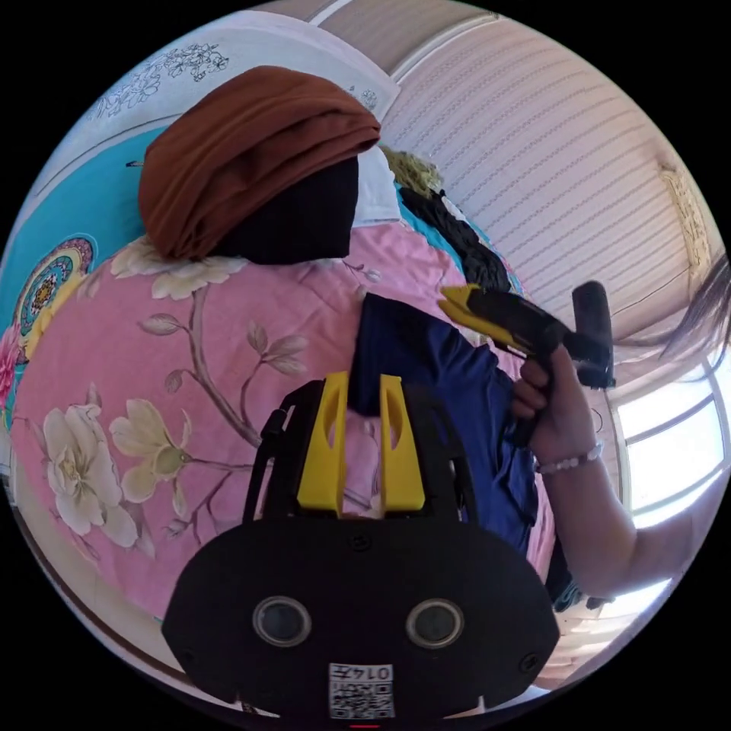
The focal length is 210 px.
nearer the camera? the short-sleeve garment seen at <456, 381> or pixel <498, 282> Of the short-sleeve garment seen at <456, 381> and pixel <498, 282>, the shallower in depth is the short-sleeve garment seen at <456, 381>.
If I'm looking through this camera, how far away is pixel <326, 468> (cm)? The depth of pixel <326, 468> is 7.0 centimetres.
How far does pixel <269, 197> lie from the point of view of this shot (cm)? Pixel <269, 197> is at a depth of 15.9 centimetres.
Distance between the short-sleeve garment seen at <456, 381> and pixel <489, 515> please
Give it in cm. In the real scene, the short-sleeve garment seen at <456, 381> and pixel <489, 515> are separated by 23.9 centimetres, point to point.
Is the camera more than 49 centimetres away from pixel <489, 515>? no
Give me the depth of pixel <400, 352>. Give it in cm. From the lens, pixel <400, 352> is about 27.3 centimetres away.
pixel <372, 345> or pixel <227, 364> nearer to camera Depth-wise, of pixel <372, 345> and pixel <227, 364>, the nearer is pixel <227, 364>.
